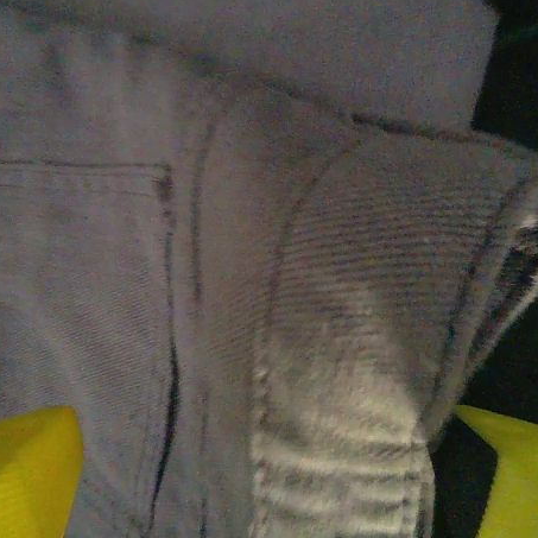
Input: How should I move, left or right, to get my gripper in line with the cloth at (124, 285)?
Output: left
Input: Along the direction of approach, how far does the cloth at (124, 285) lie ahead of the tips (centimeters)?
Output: 7.4 centimeters in the pointing direction.
